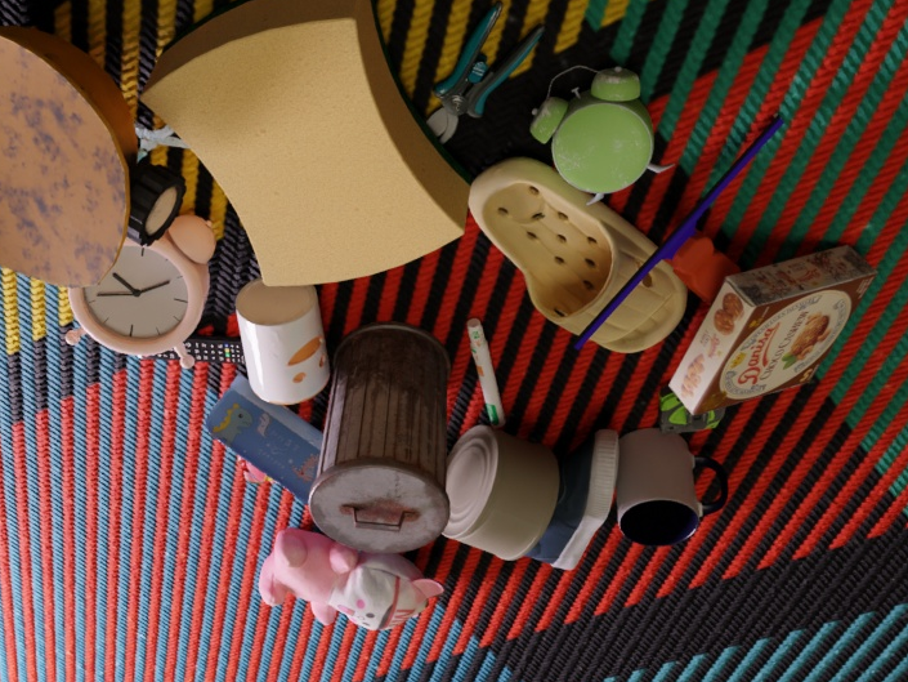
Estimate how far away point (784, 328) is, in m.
1.04
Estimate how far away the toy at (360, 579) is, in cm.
143.0
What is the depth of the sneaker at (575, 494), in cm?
127.7
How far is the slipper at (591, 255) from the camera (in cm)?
106.1
